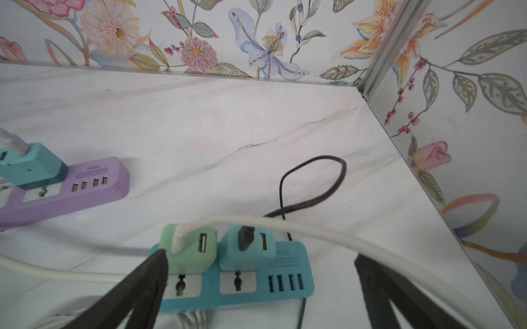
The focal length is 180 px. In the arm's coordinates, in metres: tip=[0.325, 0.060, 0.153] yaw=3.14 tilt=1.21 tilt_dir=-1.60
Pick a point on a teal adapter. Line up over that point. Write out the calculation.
Teal adapter: at (247, 254)
Going straight down, the gripper lands at: (250, 294)
Gap right in the image ≈ -0.005 m
Gap up in the image ≈ 0.020 m
Image right, in the arm's axes = (cos(yaw), sin(yaw)) = (cos(3.14), sin(3.14)) = (-1.000, 0.002)
Image up, in the arm's axes = (-sin(yaw), cos(yaw)) = (-0.002, -1.000)
Move = gap right · image right + gap up · image up = -0.005 · (-1.000, 0.002) + 0.020 · (-0.002, -1.000) = (0.005, -0.020) m
New position = tip + move = (0.325, 0.060) + (0.005, -0.020) = (0.330, 0.040) m
Distance to move = √(0.005² + (-0.020)²) = 0.021 m
Lined up to begin with (within 0.02 m)? 0.021 ≥ 0.02, so no
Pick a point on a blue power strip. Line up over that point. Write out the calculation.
Blue power strip: at (284, 284)
Going straight down, the gripper lands at: (250, 294)
Gap right in the image ≈ 0.031 m
Gap up in the image ≈ 0.008 m
Image right, in the arm's axes = (cos(yaw), sin(yaw)) = (cos(3.14), sin(3.14)) = (-1.000, 0.002)
Image up, in the arm's axes = (-sin(yaw), cos(yaw)) = (-0.002, -1.000)
Move = gap right · image right + gap up · image up = 0.031 · (-1.000, 0.002) + 0.008 · (-0.002, -1.000) = (-0.031, -0.008) m
New position = tip + move = (0.325, 0.060) + (-0.031, -0.008) = (0.294, 0.052) m
Distance to move = √((-0.031)² + (-0.008)²) = 0.032 m
Lined up to begin with (within 0.02 m)? 0.032 ≥ 0.02, so no
